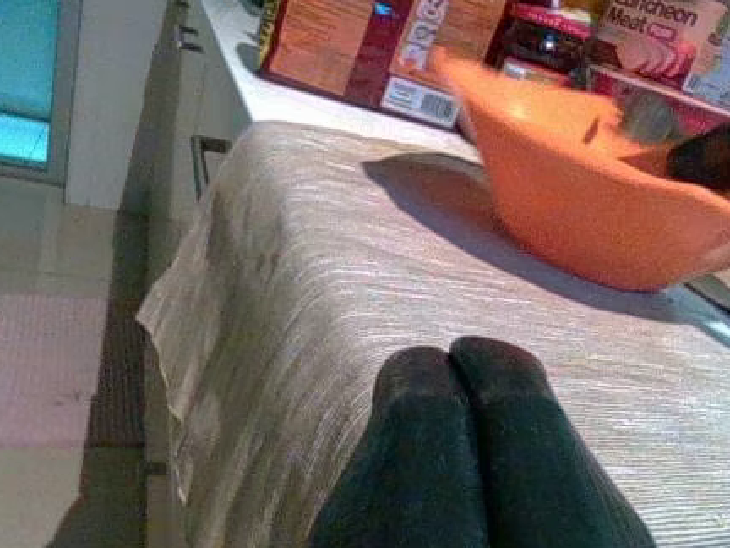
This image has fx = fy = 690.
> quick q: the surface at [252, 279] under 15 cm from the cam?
No.
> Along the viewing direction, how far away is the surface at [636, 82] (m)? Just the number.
0.494
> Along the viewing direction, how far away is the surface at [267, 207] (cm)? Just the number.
30.4
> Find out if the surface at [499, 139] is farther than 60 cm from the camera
No.
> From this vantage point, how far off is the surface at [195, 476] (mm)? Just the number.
285
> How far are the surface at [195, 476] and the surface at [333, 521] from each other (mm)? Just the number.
237
